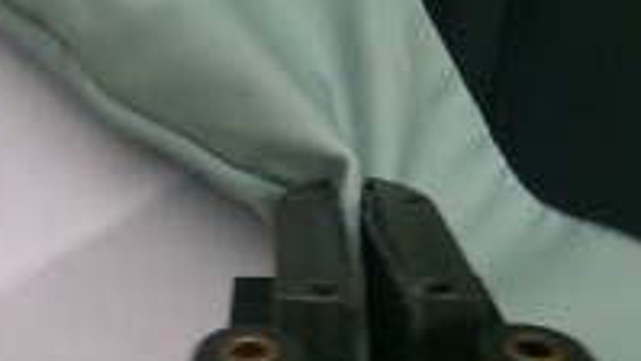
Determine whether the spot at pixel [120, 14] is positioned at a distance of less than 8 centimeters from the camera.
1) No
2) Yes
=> 1)
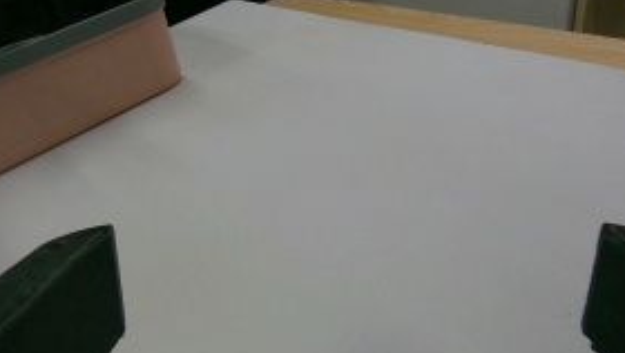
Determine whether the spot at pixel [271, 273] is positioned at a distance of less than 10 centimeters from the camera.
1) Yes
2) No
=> 2)
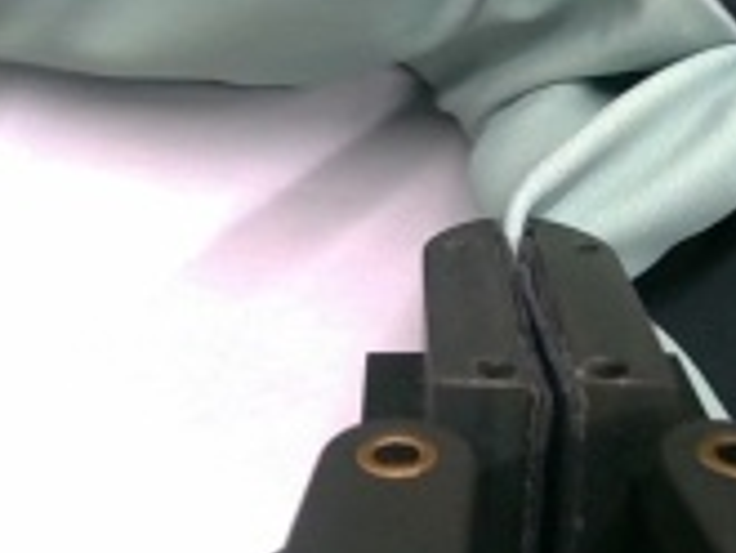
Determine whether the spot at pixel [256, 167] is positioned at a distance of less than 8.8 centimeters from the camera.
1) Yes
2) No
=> 2)
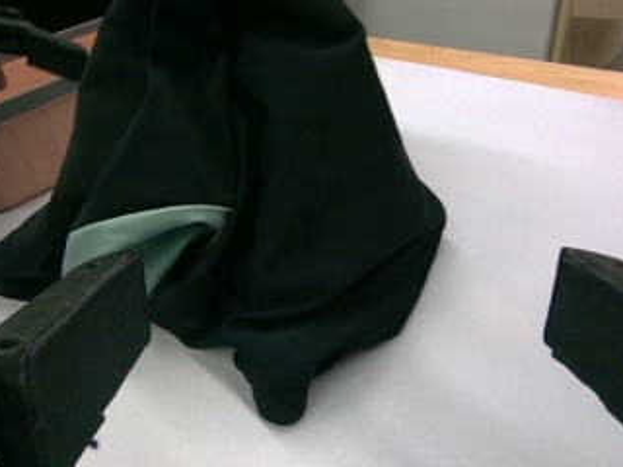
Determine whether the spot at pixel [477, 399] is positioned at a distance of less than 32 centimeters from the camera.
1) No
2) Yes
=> 2)
